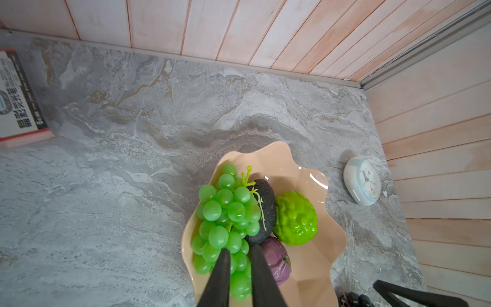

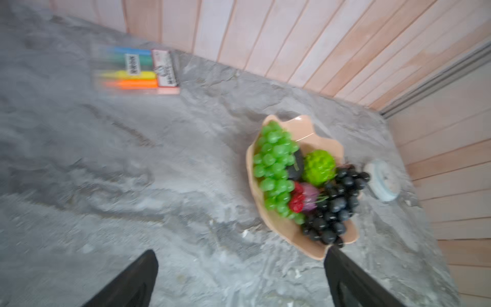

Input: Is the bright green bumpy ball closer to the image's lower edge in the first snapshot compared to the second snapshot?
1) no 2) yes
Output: 2
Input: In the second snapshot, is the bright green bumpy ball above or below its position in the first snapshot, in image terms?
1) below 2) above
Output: 2
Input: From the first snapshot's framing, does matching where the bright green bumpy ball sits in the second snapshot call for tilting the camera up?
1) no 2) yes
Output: 1
